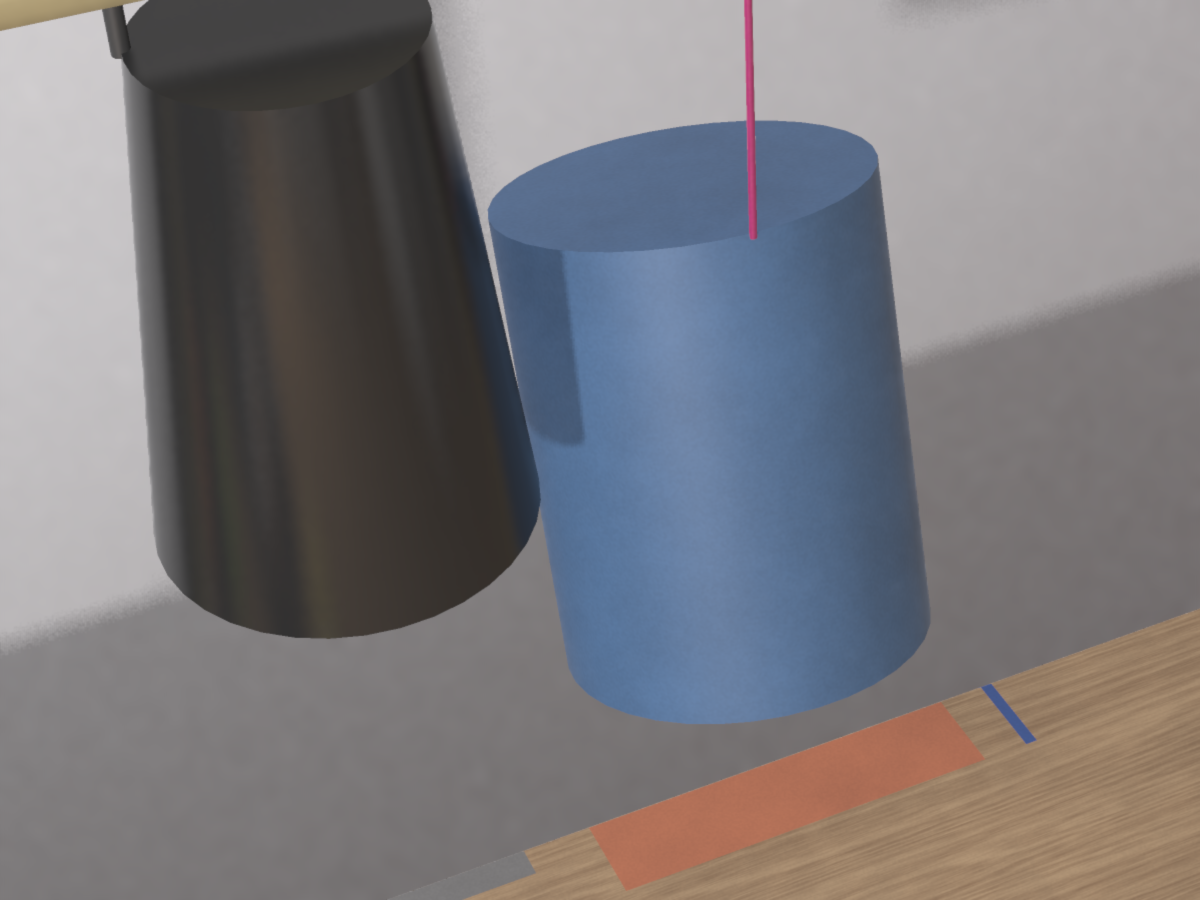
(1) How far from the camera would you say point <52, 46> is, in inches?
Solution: Approximately 36.6 inches.
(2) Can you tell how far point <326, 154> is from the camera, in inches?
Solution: Approximately 16.3 inches.
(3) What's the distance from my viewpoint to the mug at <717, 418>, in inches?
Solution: Approximately 19.9 inches.
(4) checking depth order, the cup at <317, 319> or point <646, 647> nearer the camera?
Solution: The cup at <317, 319>.
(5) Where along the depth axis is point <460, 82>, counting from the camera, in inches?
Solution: Approximately 39.7 inches.
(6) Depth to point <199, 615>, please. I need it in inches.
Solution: Approximately 43.7 inches.
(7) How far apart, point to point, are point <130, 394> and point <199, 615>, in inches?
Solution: Approximately 4.8 inches.
